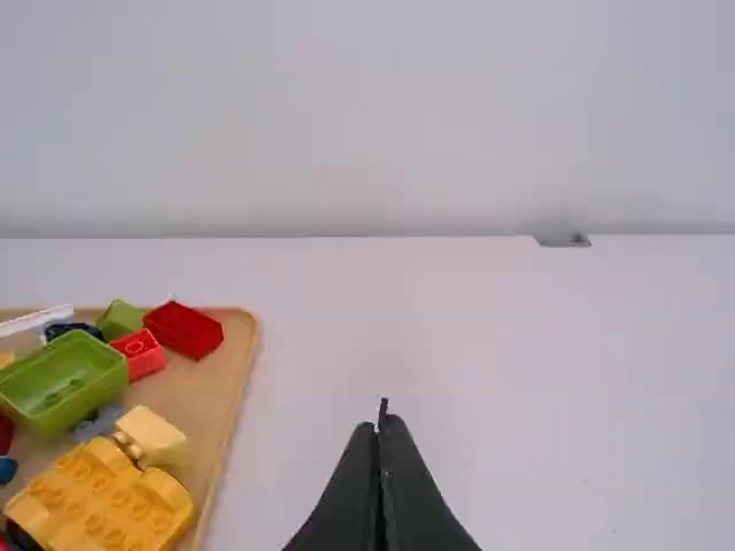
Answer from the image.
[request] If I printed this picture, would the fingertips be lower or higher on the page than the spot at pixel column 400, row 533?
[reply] In the picture, the fingertips appear higher than the spot at pixel column 400, row 533.
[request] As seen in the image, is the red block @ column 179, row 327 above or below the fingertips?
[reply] In the image, the red block @ column 179, row 327 is above the fingertips.
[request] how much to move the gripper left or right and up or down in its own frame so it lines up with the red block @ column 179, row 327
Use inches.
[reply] The in-plane displacement from the gripper axis to the red block @ column 179, row 327 amounts to 6.6 inches left and 5.1 inches down.
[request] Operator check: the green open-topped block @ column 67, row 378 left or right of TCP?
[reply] From what I can see, left.
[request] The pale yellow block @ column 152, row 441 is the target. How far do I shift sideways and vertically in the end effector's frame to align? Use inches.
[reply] It's 5.4 inches left and 5.3 inches down in the gripper's frame.
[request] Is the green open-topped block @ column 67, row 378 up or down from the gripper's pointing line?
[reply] Move down.
